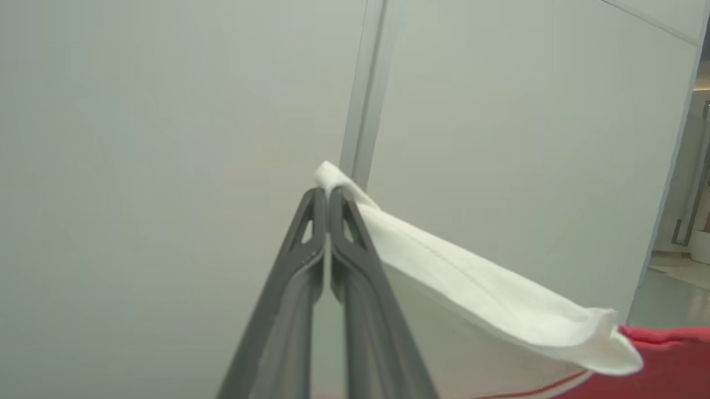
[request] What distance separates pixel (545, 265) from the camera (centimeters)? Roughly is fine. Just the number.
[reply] 97
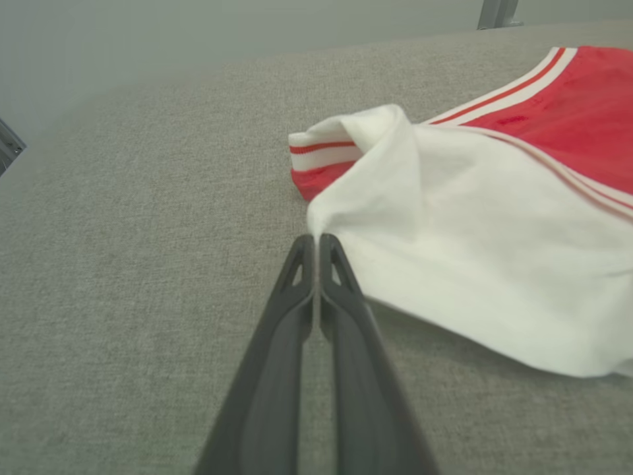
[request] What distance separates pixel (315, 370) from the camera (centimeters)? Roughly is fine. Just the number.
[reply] 12
